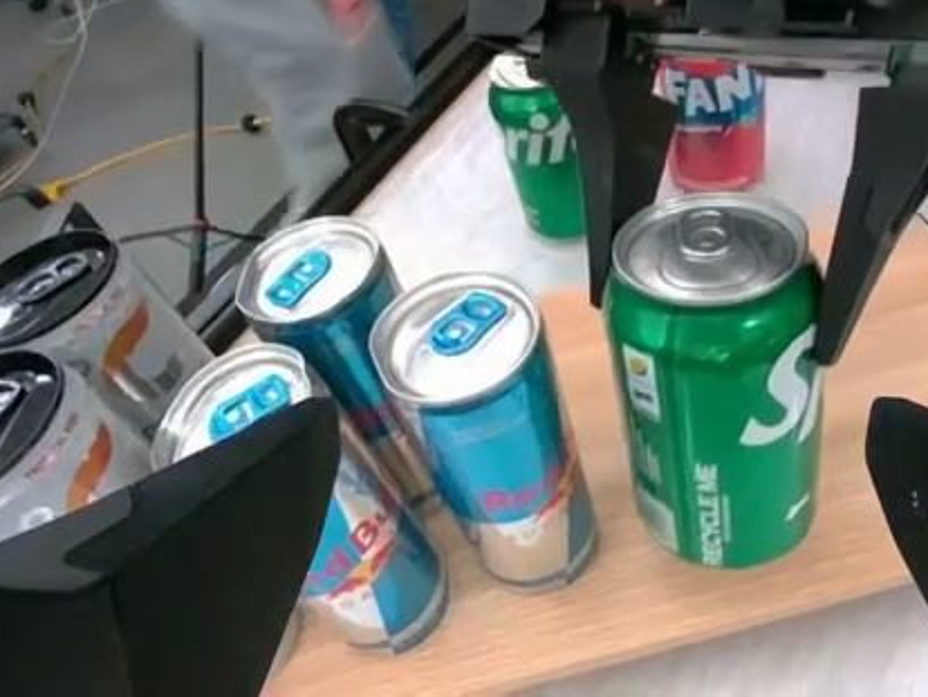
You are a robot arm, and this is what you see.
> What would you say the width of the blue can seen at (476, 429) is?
0.043 m
